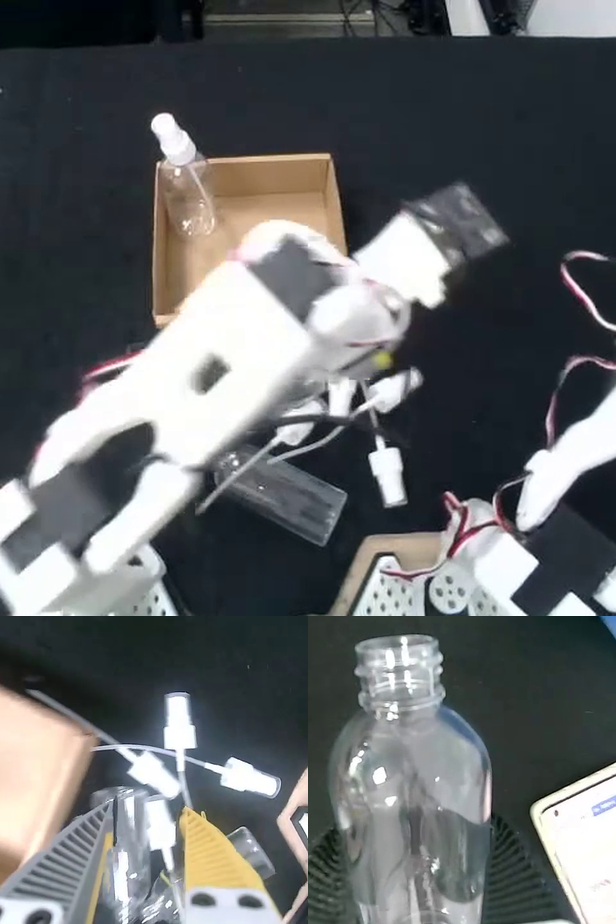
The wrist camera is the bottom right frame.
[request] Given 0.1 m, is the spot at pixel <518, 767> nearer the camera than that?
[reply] no
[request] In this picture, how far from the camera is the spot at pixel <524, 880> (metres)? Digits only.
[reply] 0.096
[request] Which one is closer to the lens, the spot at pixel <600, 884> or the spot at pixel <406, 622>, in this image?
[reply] spot at pixel <406, 622>
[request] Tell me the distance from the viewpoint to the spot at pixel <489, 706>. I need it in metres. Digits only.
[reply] 0.223
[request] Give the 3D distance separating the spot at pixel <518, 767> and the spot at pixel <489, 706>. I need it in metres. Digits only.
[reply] 0.042
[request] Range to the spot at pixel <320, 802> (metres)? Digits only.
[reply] 0.215
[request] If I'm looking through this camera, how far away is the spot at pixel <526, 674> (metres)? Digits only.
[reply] 0.224
